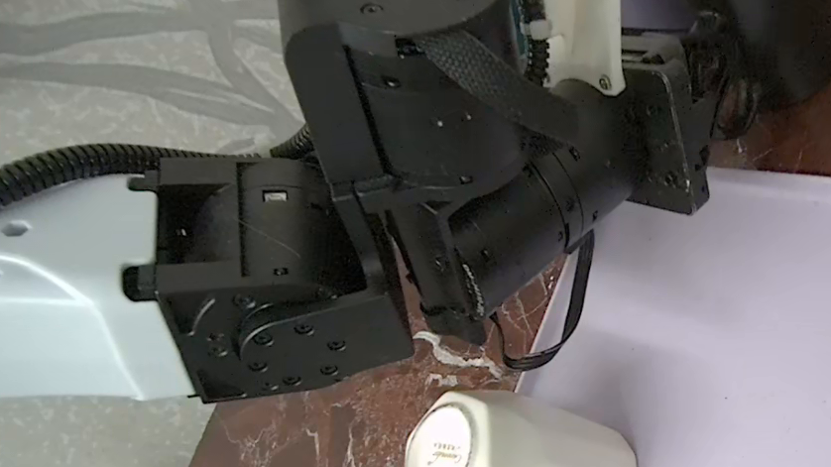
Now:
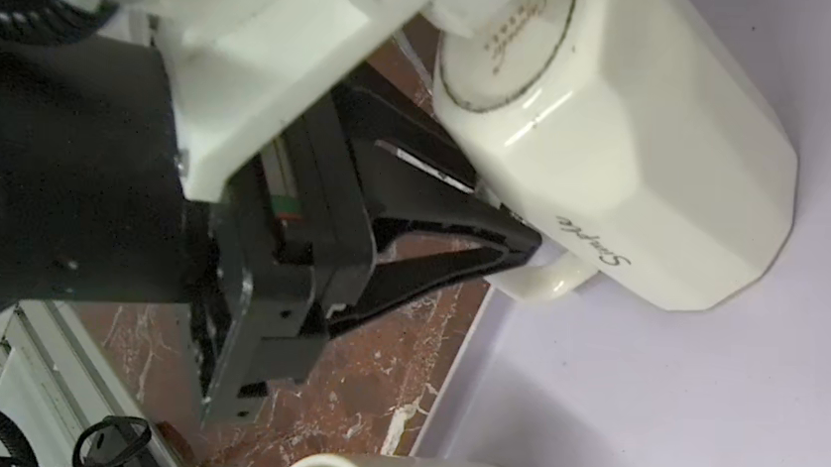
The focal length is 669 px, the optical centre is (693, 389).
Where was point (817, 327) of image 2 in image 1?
[706, 402]
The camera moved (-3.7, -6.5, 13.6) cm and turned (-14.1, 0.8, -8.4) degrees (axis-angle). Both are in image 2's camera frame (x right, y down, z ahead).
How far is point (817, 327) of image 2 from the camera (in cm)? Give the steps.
Same point in image 1: (706, 402)
Lens distortion: small
Corrected for the turn = (706, 402) rotated by (14.1, -0.8, 8.4) degrees = (707, 236)
Parallax in x = 707 - 817 = -110 px
Pixels from centre = 707 - 693 = 14 px
Depth = (focal length × move right - pixels from centre × move ahead) / parallax = (669 × (-3.7) - 14 × 13.6) / (-110) = (-2475.3 - 190.4) / (-110) = -2665.7 / (-110) = 24.2 cm
